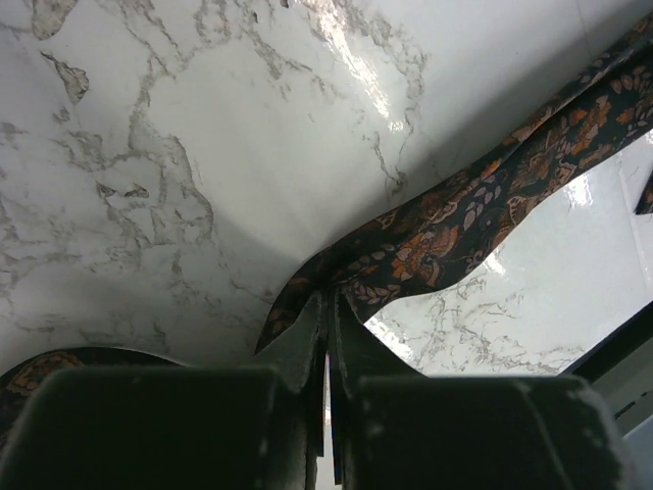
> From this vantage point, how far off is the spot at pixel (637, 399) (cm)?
~30.8 centimetres
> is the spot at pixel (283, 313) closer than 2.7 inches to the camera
No
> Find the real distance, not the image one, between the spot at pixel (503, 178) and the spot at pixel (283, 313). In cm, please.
~9.5 centimetres
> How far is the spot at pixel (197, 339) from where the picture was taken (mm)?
~147 millimetres
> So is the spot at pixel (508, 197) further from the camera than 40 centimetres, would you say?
No
